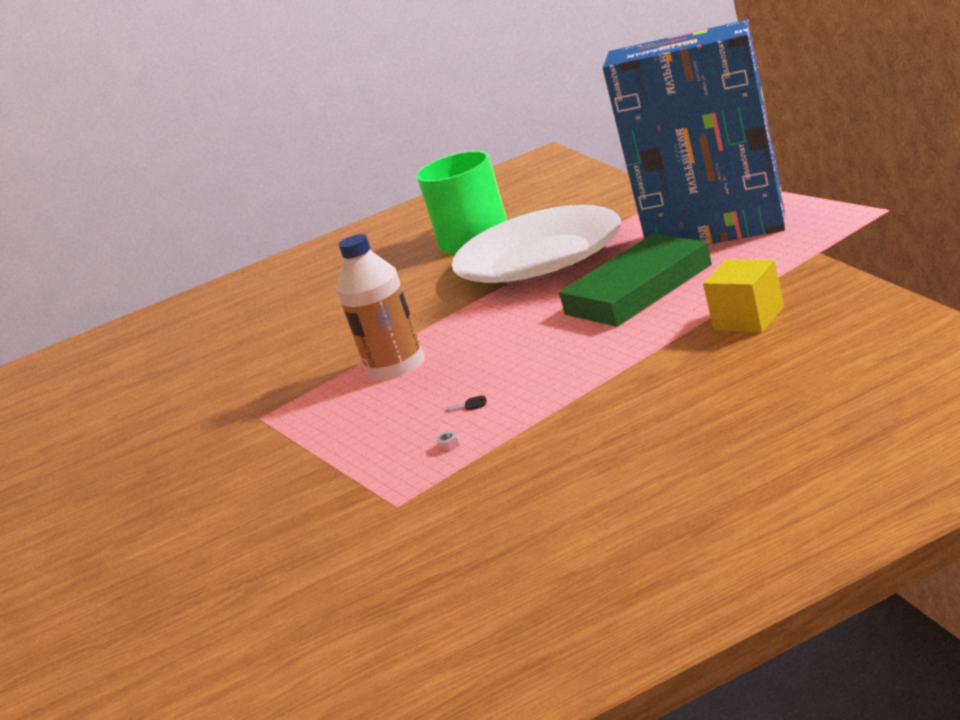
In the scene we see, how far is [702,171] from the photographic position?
142.2 cm

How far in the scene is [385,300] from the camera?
1.350m

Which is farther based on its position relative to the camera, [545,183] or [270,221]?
[270,221]

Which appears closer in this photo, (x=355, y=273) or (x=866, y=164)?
(x=355, y=273)

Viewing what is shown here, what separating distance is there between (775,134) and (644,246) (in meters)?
0.695

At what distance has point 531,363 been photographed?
1.326 m

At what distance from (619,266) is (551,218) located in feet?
0.768

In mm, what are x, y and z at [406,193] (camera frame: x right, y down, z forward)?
(-232, -526, 4237)

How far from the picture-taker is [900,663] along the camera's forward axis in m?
2.137

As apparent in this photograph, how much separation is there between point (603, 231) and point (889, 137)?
477mm

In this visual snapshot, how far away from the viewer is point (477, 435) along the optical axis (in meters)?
1.227

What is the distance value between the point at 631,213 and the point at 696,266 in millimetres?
229

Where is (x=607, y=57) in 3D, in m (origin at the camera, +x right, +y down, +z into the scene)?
(0.135, -0.319, 1.417)

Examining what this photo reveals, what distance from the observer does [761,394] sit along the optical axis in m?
1.151

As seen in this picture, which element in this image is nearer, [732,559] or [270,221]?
[732,559]

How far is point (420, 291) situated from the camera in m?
1.575

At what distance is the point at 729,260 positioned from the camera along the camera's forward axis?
4.223ft
